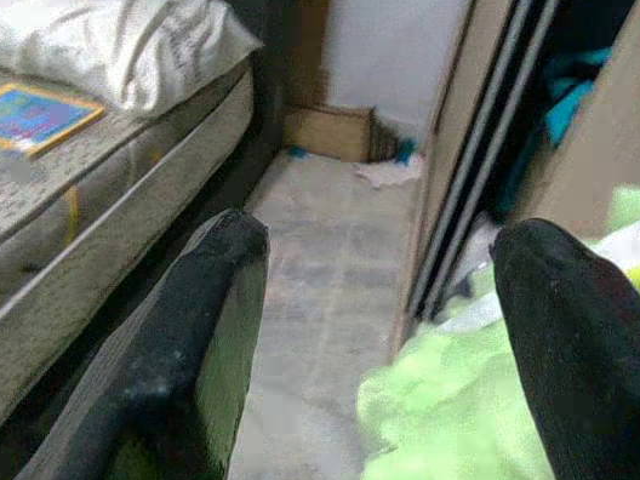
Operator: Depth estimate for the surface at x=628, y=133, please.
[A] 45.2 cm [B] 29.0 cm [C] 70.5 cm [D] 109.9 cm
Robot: C
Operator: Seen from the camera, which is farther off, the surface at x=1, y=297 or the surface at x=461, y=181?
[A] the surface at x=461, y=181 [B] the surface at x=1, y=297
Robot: A
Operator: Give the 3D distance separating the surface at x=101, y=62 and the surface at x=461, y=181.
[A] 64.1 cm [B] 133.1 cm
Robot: A
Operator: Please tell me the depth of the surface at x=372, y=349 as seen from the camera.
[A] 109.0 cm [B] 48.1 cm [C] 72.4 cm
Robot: A
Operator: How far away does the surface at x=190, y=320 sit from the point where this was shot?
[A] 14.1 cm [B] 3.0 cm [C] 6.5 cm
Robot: C
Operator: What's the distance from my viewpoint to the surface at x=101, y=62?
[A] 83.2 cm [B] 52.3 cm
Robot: A
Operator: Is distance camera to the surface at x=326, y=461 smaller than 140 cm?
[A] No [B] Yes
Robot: B
